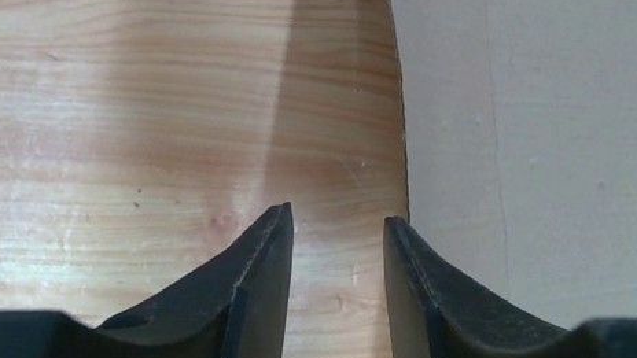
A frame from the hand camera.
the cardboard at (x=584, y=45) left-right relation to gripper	Right.
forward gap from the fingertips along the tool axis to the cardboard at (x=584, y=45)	10.3 centimeters.
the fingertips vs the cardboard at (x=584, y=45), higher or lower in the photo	Lower.
